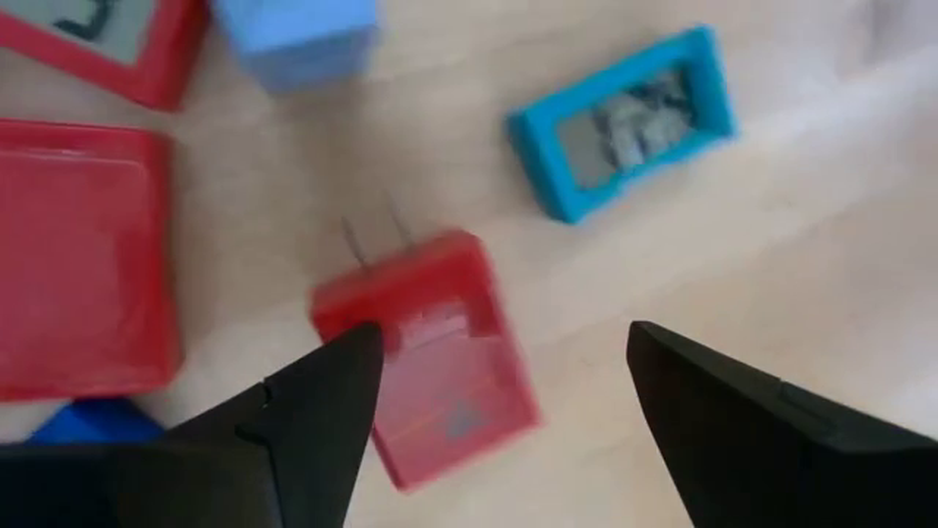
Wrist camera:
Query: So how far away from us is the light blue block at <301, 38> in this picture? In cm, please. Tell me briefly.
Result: 8.1 cm, roughly.
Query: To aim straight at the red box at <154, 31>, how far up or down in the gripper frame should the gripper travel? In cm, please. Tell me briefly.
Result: Moving 6.7 cm up aligns it.
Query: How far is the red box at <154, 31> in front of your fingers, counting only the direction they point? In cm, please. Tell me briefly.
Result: 1.6 cm along the approach axis.
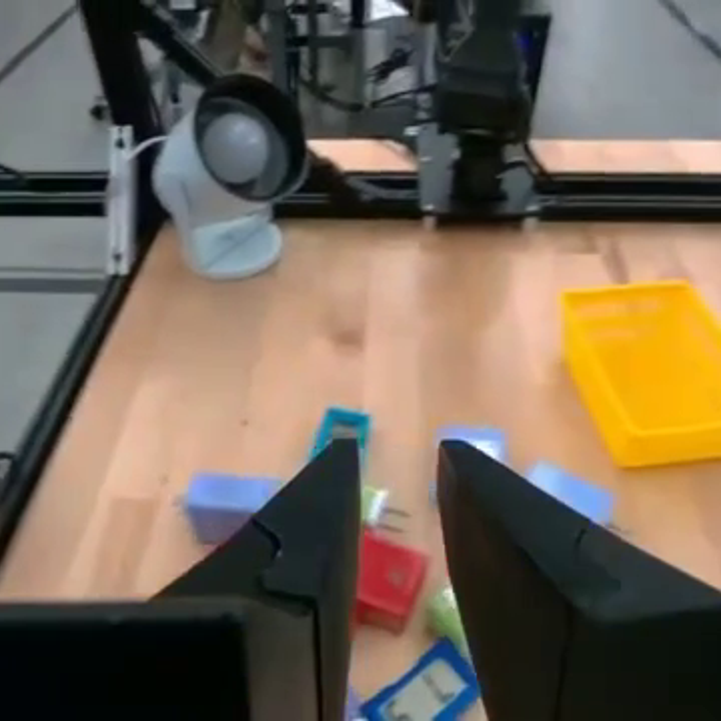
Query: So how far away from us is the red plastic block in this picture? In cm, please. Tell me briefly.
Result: 39.1 cm, roughly.
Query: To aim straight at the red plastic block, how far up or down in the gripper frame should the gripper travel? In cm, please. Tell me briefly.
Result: Moving 19.6 cm down aligns it.
